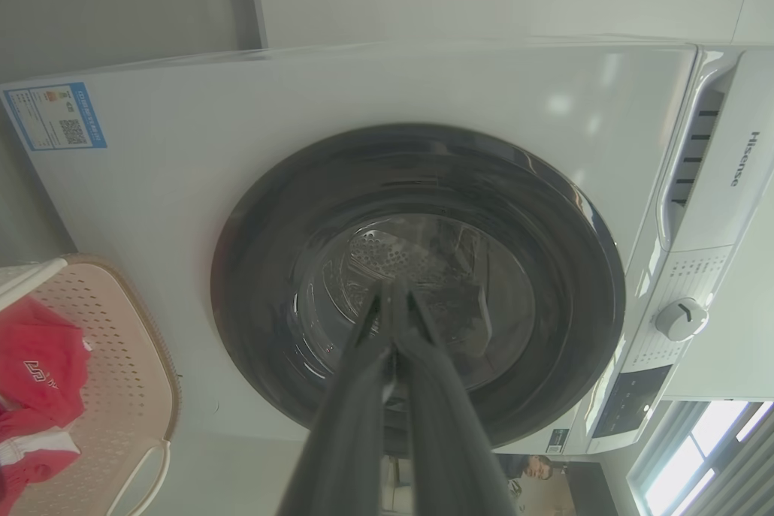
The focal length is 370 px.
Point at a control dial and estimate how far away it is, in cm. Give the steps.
Pixel: (681, 319)
Endpoints: (665, 335), (698, 303)
Size in the image = sqrt((698 - 665)**2 + (335 - 303)**2) = 46 px
Actual size ~ 5.5 cm
Depth = focal length * actual size / size in the image = 370 * 5.5 / 46 = 44.2 cm
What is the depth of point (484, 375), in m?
0.53
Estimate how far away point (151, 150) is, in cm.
40.0
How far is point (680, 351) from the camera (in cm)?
49.3
